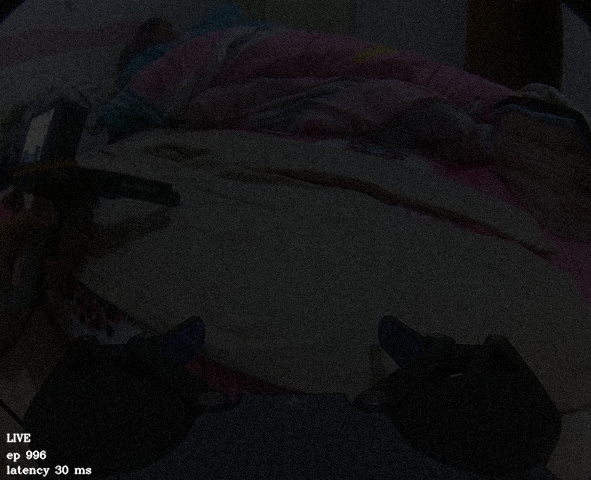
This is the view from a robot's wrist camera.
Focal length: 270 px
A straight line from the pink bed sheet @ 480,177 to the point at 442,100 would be 7 in long.
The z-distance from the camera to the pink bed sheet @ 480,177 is 19 in.
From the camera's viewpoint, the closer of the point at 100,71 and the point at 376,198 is the point at 376,198.
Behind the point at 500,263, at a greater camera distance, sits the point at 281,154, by 9 in.
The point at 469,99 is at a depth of 21 in.
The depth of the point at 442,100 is 18 in.
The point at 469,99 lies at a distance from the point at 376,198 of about 21 in.
